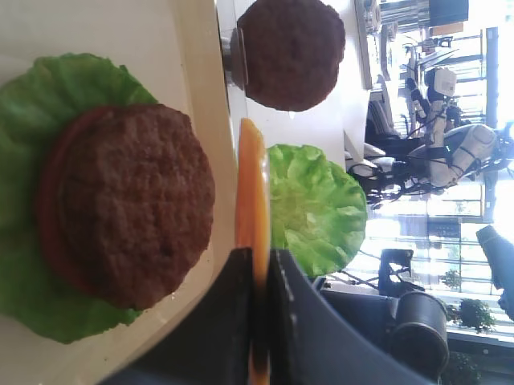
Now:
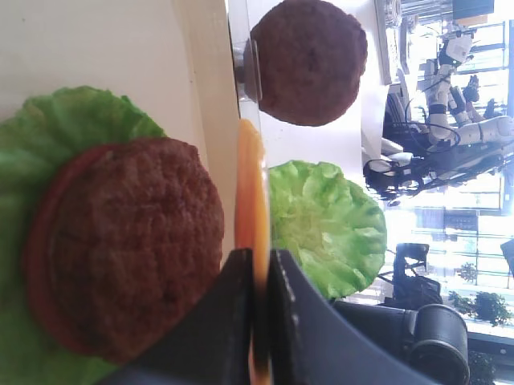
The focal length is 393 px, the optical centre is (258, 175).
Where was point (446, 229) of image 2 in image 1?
[429, 237]
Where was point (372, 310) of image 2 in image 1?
[356, 296]
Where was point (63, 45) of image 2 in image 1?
[65, 20]
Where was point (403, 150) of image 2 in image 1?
[385, 155]
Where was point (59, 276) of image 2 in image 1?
[67, 216]
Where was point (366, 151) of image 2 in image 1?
[350, 155]
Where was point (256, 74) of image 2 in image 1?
[243, 60]
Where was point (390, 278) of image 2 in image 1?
[376, 284]
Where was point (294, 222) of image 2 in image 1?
[279, 204]
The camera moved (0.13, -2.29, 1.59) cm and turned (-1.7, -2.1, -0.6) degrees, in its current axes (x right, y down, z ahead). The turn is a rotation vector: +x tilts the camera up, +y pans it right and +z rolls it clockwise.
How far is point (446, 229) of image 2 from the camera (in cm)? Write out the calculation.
Same point in image 1: (429, 237)
Lens distortion: small
Without the rotation = (429, 237) rotated by (1.7, 2.1, 0.6) degrees = (445, 228)
Shift in x = 445 − 446 = -1 px, too small to triangulate
Depth ≈ 474.8 cm
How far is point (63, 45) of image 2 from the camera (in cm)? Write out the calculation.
Same point in image 1: (65, 20)
Lens distortion: small
Without the rotation = (65, 20) rotated by (1.7, 2.1, 0.6) degrees = (82, 7)
Shift in y = 7 − 45 = -38 px
Pixels from centre = 7 − 175 = -168 px
Depth = (focal length × move down − pixels from centre × move ahead) / shift = (393 × (-2.29) − (-168) × 1.59) / (-38) = (-899.97 − (-267.12)) / (-38) = -632.85 / (-38) = 16.7 cm
